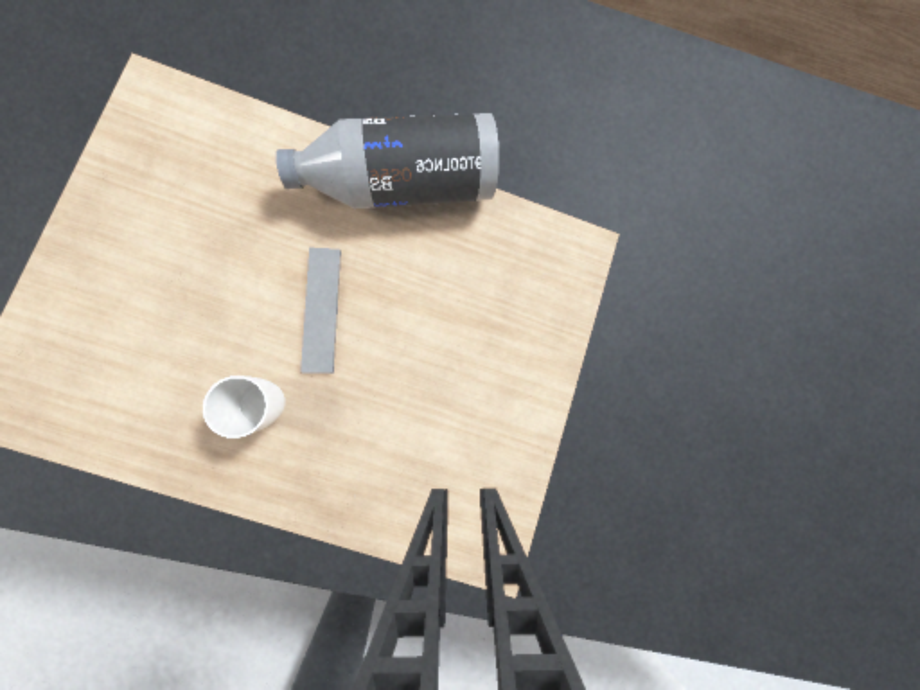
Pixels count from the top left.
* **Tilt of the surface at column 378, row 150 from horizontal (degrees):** 14 deg
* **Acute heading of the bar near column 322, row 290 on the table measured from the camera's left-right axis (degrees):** 88 deg
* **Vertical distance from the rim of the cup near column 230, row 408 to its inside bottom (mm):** 45 mm
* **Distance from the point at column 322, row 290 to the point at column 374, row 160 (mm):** 118 mm
